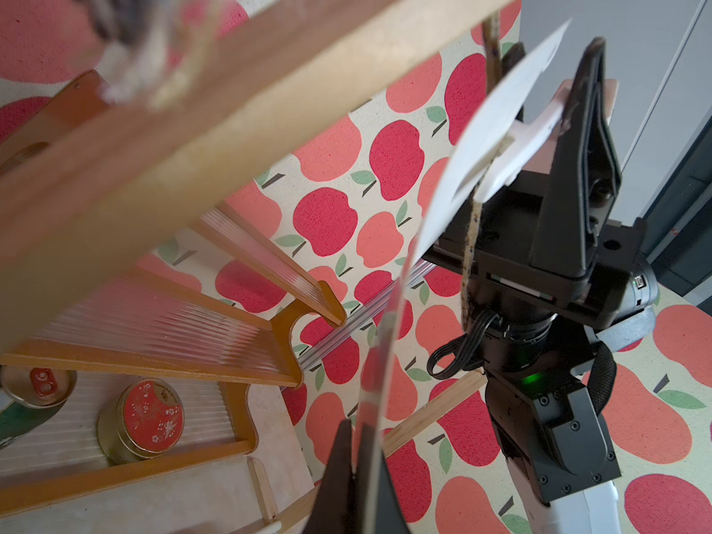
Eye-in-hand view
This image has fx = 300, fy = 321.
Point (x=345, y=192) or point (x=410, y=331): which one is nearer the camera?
Point (x=345, y=192).
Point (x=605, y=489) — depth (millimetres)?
164mm.
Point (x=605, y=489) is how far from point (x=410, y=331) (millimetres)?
724mm.
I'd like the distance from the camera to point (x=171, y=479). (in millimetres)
422mm.
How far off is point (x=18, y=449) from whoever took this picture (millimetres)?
300mm.
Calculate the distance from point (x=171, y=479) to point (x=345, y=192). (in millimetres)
533mm.
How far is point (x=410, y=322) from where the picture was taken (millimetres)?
897mm.
